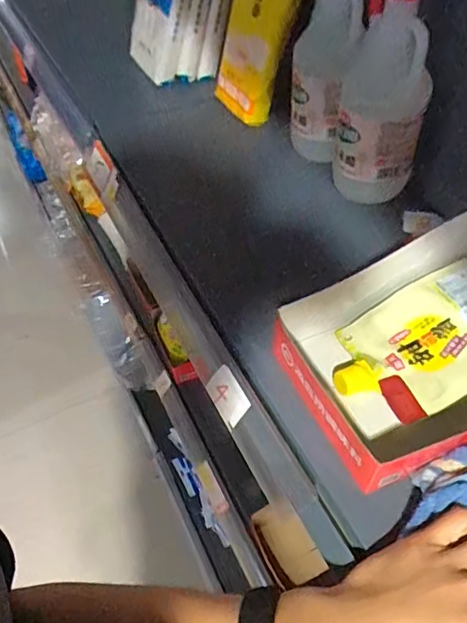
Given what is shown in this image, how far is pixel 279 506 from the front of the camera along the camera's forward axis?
77.3cm

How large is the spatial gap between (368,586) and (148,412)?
4.117 feet

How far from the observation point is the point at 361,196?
0.595 meters

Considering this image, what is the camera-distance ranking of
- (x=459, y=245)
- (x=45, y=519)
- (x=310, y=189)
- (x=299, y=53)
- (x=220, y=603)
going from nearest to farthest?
1. (x=220, y=603)
2. (x=459, y=245)
3. (x=299, y=53)
4. (x=310, y=189)
5. (x=45, y=519)

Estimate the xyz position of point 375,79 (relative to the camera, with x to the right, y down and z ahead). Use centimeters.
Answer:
(13.6, -22.3, 52.6)

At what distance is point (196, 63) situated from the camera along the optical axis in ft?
2.712

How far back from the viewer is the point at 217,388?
481mm

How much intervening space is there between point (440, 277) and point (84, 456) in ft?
4.964

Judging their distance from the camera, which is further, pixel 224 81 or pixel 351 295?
pixel 224 81

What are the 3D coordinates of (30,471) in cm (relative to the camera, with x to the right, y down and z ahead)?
(-72.3, 57.0, 176.4)

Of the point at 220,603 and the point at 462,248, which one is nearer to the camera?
the point at 220,603

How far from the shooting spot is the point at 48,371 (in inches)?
77.40

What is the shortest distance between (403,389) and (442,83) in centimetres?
30.5

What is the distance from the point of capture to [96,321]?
1700 mm

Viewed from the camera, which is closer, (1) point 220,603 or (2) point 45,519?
(1) point 220,603

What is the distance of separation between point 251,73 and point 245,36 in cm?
4.4

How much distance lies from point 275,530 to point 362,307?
18.17 inches

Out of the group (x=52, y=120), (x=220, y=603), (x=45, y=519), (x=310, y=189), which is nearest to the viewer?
(x=220, y=603)

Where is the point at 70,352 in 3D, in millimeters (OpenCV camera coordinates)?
(-585, 147, 1822)

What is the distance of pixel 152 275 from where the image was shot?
1216 mm

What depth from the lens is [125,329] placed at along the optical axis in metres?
1.492

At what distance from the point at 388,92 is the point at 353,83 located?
0.041 meters

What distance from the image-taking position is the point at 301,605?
12.80 inches
